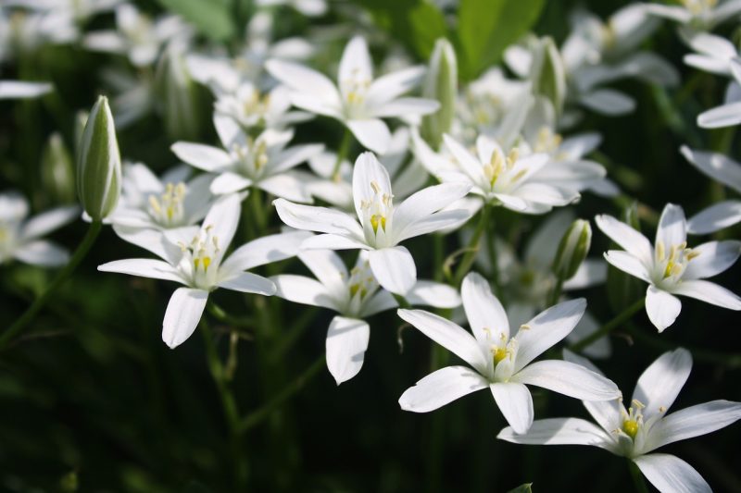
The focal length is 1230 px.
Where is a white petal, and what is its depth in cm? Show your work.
Pixel: (558, 433)
Edges: (499, 433), (609, 437)
Size in the image = sqrt((609 - 499)^2 + (437 - 433)^2) = 110 px
Real size: about 1.9 cm
Depth = focal length * real size / size in the image = 1230 * 1.9 / 110 = 21.2 cm
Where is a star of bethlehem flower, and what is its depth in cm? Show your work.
Pixel: (502, 356)
Edges: (398, 314), (617, 388)
Size in the image = sqrt((617 - 398)^2 + (388 - 314)^2) = 231 px
Real size: about 4.0 cm
Depth = focal length * real size / size in the image = 1230 * 4.0 / 231 = 21.3 cm
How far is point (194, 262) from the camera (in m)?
0.223
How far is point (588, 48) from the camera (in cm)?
29.8
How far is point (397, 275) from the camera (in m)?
0.210
